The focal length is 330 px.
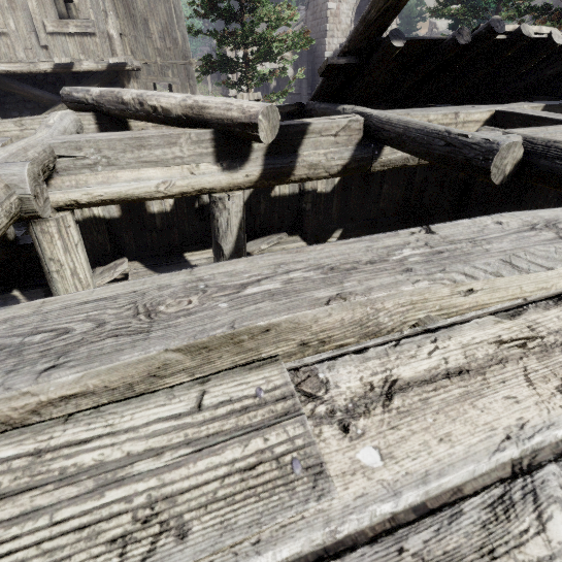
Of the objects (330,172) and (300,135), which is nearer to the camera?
(300,135)

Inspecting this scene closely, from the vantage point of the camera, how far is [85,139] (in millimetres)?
3821

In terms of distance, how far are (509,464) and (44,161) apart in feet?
14.4

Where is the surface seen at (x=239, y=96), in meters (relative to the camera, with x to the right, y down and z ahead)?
(-0.79, -3.50, 6.16)

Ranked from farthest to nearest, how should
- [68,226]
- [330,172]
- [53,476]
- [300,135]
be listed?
[330,172] > [300,135] > [68,226] > [53,476]

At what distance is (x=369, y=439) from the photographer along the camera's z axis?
0.76 m

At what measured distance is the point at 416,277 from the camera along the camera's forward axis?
1.11 metres

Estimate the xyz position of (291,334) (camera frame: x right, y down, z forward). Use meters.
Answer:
(0.03, 0.16, 0.98)

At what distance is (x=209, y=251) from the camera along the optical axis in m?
7.86

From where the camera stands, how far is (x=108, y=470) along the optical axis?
26.8 inches

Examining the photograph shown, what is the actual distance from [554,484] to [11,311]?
1413mm

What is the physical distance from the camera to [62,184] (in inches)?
154

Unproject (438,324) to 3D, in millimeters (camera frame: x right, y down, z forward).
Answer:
(516, 141, 1095)

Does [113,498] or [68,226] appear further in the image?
[68,226]

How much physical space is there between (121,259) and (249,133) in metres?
4.44

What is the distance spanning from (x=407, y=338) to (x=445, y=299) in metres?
0.23

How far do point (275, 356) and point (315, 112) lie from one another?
674 cm

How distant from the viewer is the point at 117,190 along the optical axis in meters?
4.13

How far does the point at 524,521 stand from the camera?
628mm

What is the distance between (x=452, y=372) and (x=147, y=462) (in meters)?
0.80

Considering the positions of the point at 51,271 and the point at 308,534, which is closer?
the point at 308,534

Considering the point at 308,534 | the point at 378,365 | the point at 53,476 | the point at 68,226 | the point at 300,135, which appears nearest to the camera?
the point at 308,534

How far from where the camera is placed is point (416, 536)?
0.61 meters
